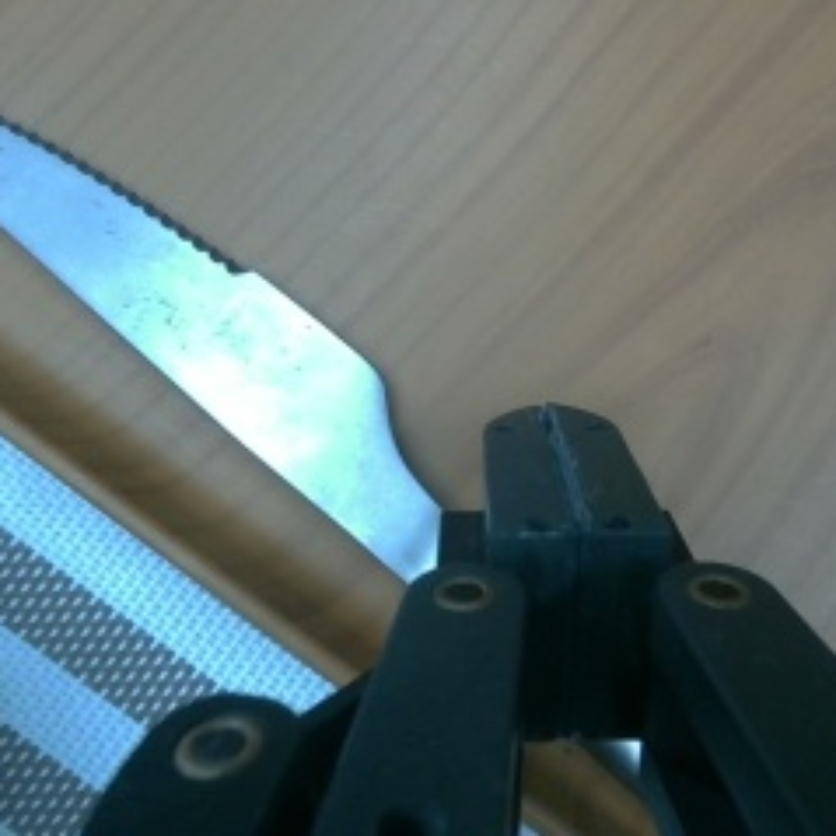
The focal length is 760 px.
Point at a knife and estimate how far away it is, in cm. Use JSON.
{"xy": [197, 348], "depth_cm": 11.2}
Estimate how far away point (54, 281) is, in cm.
11.4
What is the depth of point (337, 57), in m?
0.120
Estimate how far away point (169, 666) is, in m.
0.114
